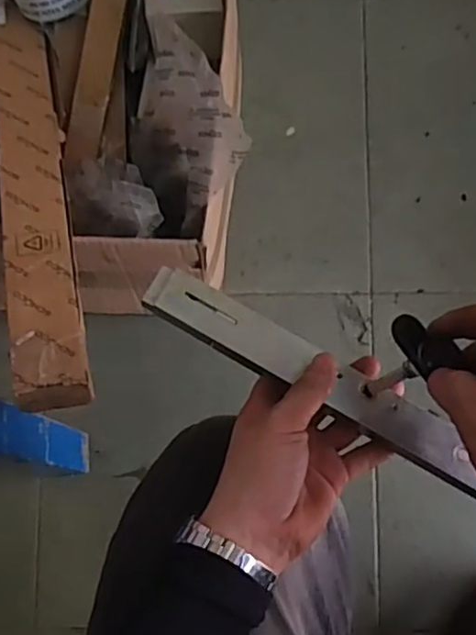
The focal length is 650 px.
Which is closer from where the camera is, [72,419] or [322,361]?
[322,361]

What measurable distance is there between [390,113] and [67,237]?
0.492 m

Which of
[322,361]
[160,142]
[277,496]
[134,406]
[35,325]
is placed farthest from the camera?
[134,406]

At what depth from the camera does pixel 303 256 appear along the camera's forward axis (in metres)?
0.855

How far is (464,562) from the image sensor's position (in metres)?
0.719

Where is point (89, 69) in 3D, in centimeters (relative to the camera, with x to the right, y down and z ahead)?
(-16.2, -26.2, 76.1)

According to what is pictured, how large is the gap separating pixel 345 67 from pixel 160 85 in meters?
0.330

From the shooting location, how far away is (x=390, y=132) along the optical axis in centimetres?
89.7

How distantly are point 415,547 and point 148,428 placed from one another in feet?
1.158

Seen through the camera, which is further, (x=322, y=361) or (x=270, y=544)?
(x=322, y=361)

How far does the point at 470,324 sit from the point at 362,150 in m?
0.571

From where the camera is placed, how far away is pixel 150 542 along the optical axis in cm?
39.7

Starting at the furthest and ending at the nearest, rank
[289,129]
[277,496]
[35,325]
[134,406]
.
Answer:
[289,129]
[134,406]
[35,325]
[277,496]

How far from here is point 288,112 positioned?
2.971 ft

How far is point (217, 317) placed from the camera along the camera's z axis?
0.435 m

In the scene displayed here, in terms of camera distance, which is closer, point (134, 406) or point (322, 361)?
point (322, 361)

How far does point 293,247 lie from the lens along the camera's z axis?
2.813 feet

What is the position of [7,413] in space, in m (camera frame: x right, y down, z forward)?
(-0.205, 0.087, 0.570)

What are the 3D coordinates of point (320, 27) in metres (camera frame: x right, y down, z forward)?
(0.109, -0.375, 0.946)

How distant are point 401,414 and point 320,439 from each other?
0.184 ft

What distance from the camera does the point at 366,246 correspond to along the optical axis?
2.794 feet

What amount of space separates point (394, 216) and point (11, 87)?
0.469 metres

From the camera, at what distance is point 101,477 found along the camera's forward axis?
30.73 inches
